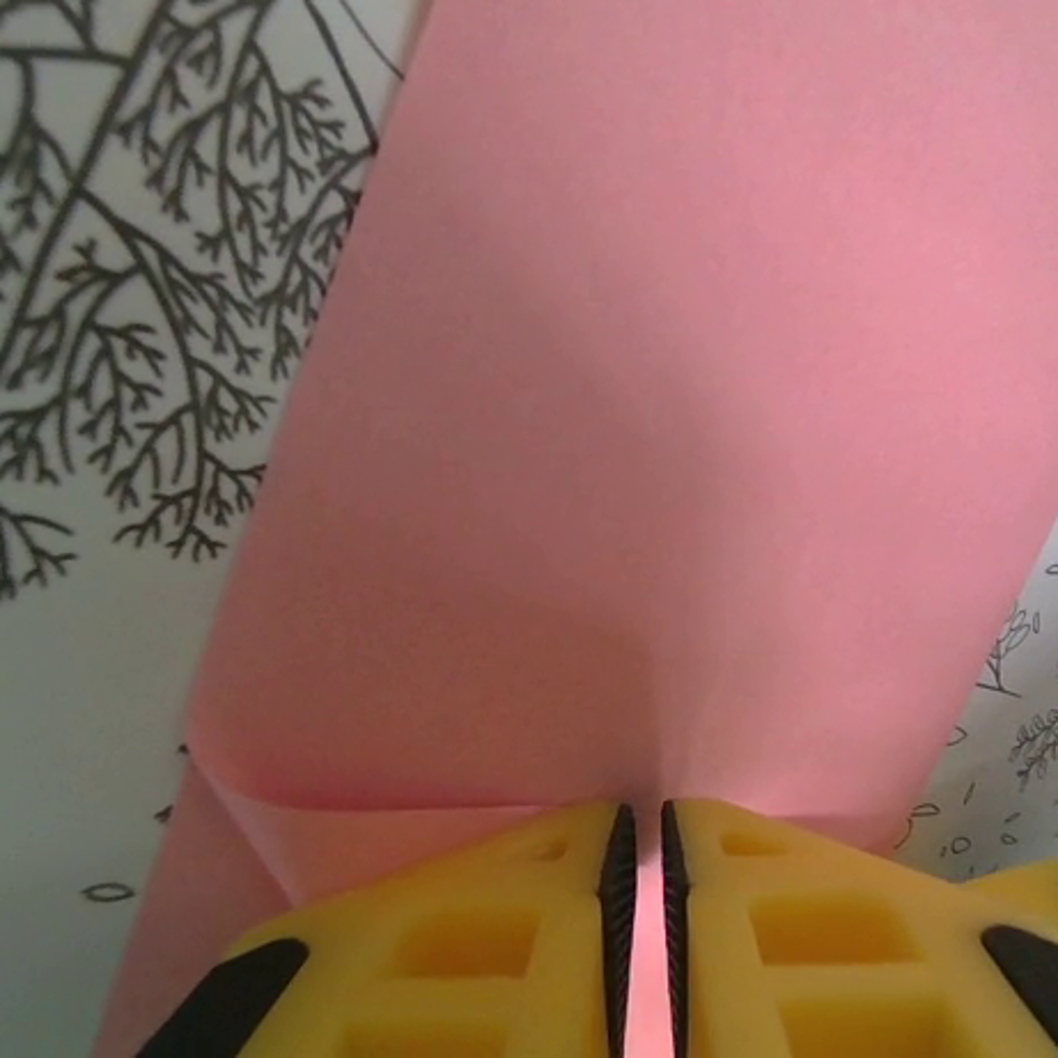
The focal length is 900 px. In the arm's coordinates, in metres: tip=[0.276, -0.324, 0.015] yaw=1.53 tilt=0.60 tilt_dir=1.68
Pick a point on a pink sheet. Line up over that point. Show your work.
Pink sheet: at (753, 271)
Going straight down, the gripper lands at: (637, 828)
Offset right in the image ≈ 0.012 m
Offset up in the image ≈ 0.057 m
Image right, in the arm's axes = (cos(yaw), sin(yaw)) = (cos(1.53), sin(1.53)) = (0.041, 0.999)
Image up, in the arm's axes = (-sin(yaw), cos(yaw)) = (-0.999, 0.041)
Move = offset right * image right + offset up * image up = 0.012 * (0.041, 0.999) + 0.057 * (-0.999, 0.041) = (-0.056, 0.014) m
Goal = tip + move = (0.276, -0.324) + (-0.056, 0.014) = (0.220, -0.310) m
Distance to move = sqrt((-0.056)^2 + 0.014^2) = 0.058 m
Lined up before moving (within 0.02 m)? 0.058 >= 0.02, so no
